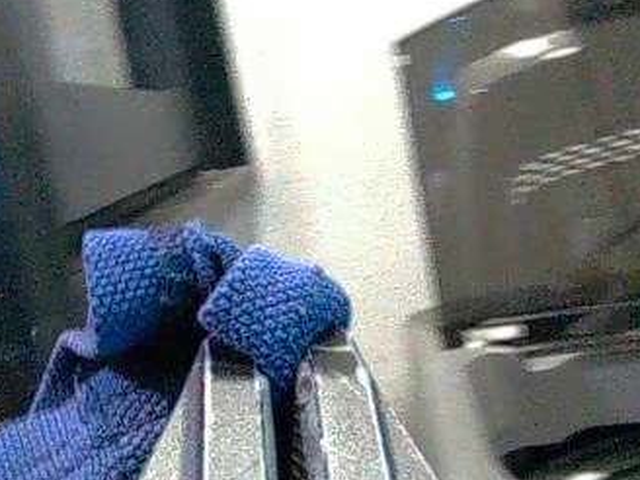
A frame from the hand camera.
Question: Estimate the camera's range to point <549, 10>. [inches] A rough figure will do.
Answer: The depth is 26 in.

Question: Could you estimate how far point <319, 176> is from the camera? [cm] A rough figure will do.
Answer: Estimated at 94 cm.

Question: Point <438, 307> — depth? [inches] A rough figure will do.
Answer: The depth is 28 in.

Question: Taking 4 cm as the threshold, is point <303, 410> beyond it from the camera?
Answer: yep

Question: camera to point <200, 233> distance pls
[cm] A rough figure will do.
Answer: Approximately 11 cm.

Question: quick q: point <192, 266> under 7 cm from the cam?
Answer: nope

